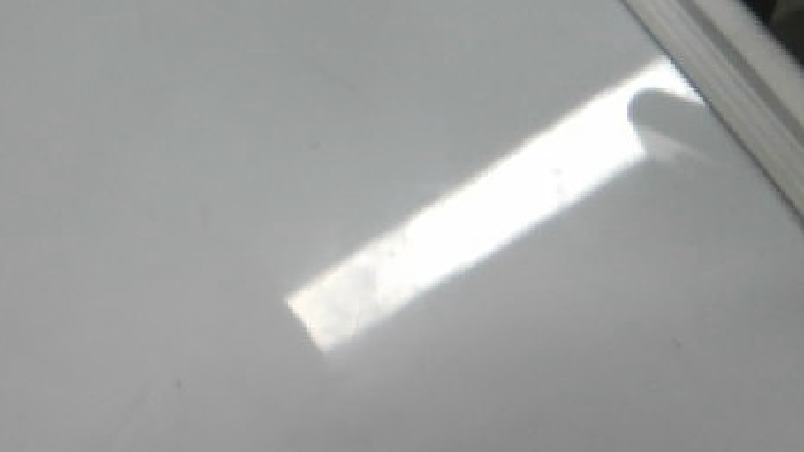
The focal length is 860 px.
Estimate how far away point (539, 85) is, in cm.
24.9
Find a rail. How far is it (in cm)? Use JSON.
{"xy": [744, 64], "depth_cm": 22.9}
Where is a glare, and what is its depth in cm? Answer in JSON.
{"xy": [485, 223], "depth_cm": 24.7}
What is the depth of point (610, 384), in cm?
22.5
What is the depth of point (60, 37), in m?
0.33
